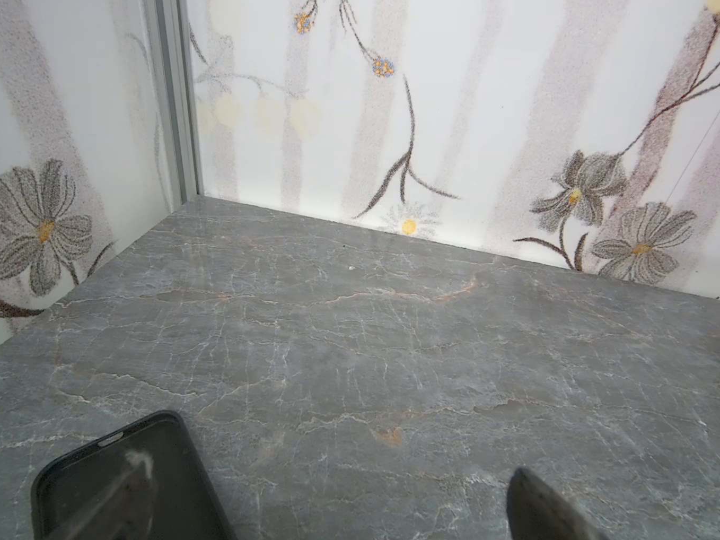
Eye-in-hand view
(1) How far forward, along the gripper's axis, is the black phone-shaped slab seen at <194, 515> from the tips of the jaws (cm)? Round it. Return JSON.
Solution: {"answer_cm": 5}
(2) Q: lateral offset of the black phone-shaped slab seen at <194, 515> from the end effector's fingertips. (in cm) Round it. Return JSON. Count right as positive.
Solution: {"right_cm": -7}
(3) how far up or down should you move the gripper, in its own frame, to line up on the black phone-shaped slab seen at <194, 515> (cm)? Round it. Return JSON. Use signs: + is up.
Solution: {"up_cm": -9}
